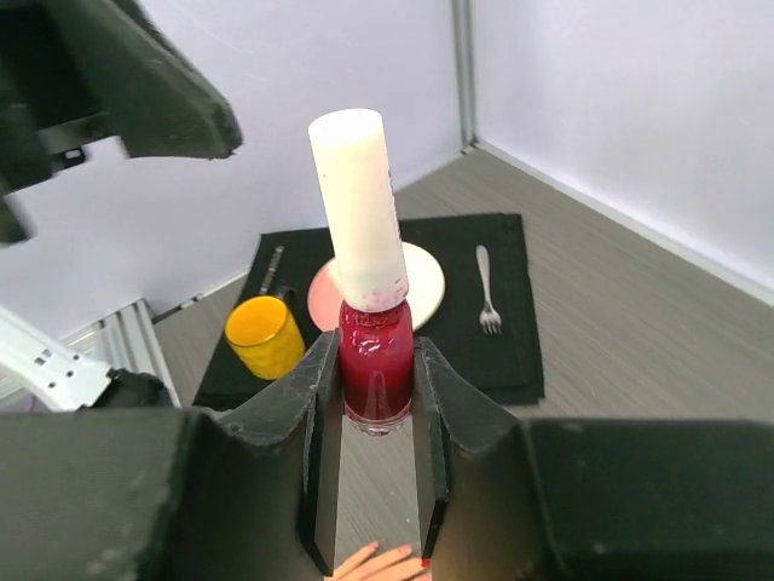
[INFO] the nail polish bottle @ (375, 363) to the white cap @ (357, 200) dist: 42 mm
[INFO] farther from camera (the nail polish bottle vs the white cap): the nail polish bottle
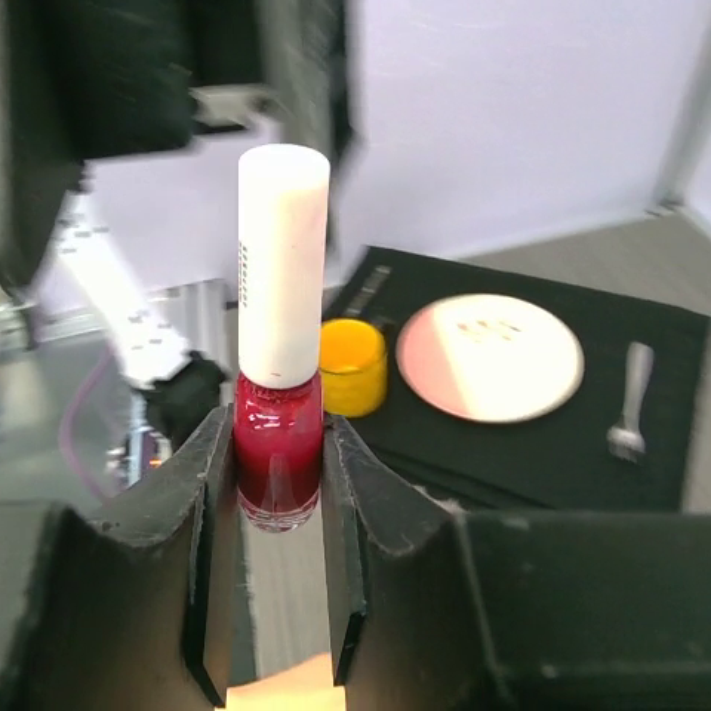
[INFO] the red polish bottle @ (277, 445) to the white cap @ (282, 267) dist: 41 mm
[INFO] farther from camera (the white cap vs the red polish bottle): the red polish bottle
